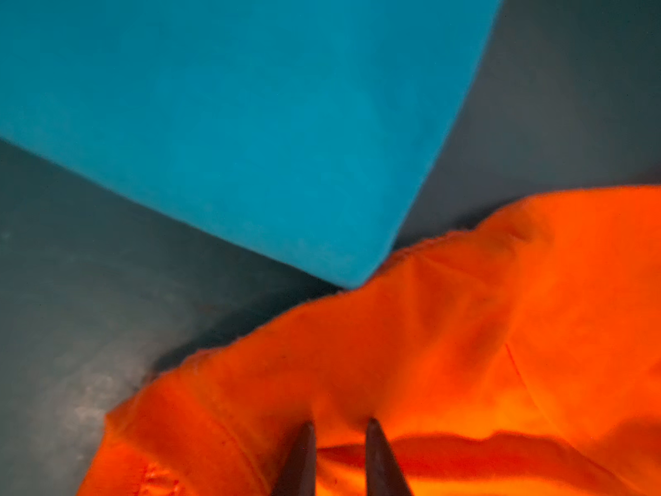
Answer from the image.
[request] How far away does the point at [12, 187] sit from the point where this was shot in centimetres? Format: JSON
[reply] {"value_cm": 7.2}
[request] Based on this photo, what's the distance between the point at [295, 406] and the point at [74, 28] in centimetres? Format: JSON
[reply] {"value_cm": 9.2}
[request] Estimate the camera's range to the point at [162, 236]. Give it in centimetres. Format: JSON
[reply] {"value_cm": 7.9}
